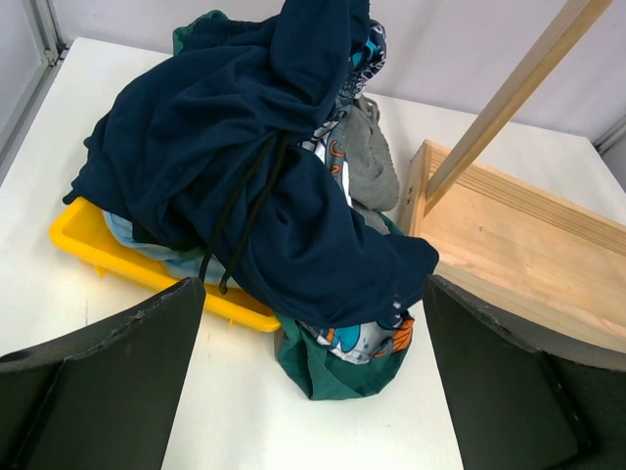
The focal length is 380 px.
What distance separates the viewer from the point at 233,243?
1.146 ft

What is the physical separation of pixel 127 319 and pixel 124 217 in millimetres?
332

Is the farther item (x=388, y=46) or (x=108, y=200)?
(x=388, y=46)

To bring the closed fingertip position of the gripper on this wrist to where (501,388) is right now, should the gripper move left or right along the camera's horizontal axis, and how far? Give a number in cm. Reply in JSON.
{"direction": "right", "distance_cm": 4.5}

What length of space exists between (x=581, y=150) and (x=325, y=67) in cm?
80.5

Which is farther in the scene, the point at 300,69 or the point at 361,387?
the point at 361,387

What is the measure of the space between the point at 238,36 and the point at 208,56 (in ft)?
0.13

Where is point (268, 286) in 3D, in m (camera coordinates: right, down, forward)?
(-0.041, 0.048, 0.350)

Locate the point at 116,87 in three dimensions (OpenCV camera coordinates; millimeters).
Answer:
(-304, -226, 586)

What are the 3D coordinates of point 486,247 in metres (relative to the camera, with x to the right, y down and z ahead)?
(0.274, 0.021, 0.594)

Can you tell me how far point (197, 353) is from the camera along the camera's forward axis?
1.300ft

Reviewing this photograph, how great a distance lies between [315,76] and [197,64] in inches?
4.62

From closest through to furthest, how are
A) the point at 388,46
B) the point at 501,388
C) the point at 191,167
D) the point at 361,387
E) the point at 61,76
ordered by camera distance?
the point at 501,388
the point at 191,167
the point at 361,387
the point at 61,76
the point at 388,46

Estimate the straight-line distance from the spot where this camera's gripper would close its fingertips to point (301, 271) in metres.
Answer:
0.19

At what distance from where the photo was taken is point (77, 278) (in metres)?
0.40

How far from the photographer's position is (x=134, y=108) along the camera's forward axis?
374mm

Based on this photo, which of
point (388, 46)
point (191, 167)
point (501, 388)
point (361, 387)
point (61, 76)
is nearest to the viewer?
point (501, 388)

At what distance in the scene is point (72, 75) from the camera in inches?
22.63

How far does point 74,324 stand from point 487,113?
1.663 feet

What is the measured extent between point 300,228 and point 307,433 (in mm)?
210

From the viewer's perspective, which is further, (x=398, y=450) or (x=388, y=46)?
(x=388, y=46)

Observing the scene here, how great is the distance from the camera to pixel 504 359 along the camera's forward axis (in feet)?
0.28

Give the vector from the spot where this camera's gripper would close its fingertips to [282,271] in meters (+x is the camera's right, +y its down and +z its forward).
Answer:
(-0.026, 0.016, 0.187)

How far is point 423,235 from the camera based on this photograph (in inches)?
22.28

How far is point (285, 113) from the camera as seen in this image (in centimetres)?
35.3

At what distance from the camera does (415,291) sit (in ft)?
1.33

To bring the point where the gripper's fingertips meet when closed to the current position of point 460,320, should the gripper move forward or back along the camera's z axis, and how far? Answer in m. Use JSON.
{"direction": "back", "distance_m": 0.041}
